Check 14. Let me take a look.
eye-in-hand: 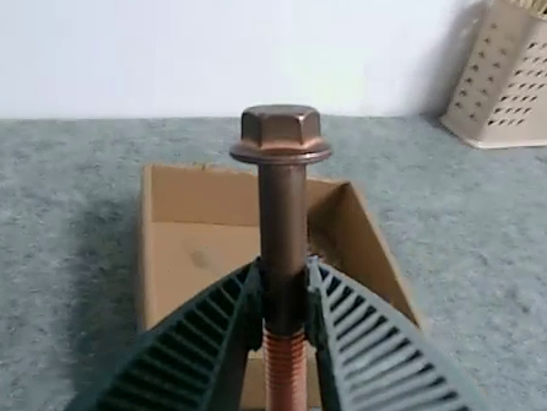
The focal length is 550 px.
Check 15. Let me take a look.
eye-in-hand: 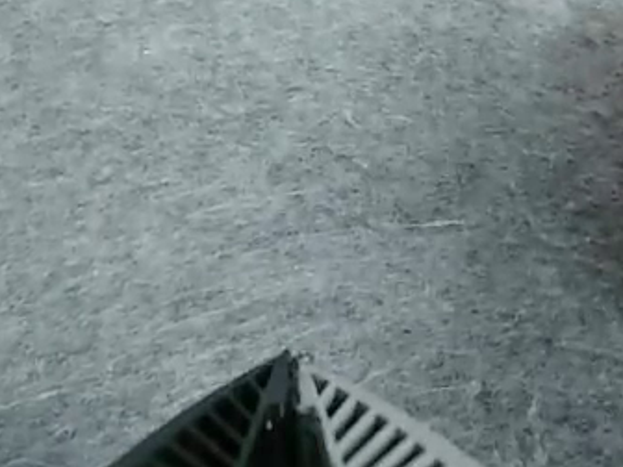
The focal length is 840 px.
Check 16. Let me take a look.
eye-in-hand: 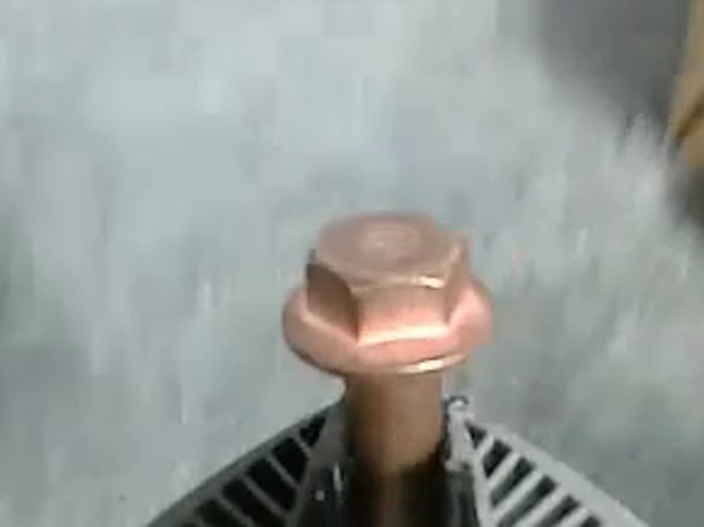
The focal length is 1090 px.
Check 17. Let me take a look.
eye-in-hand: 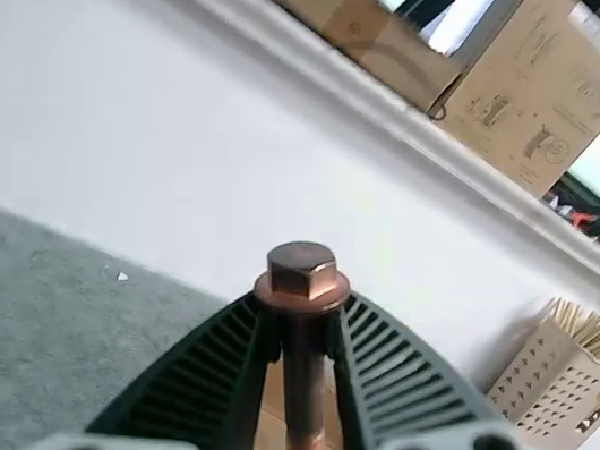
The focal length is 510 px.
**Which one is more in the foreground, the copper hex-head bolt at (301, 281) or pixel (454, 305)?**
The copper hex-head bolt at (301, 281)

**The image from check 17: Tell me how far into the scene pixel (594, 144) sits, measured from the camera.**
~44.2 inches

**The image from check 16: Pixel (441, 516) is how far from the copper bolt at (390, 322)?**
~1.0 inches

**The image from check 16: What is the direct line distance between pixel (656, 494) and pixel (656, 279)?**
~1.8 inches

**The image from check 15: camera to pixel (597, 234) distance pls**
~10.4 inches

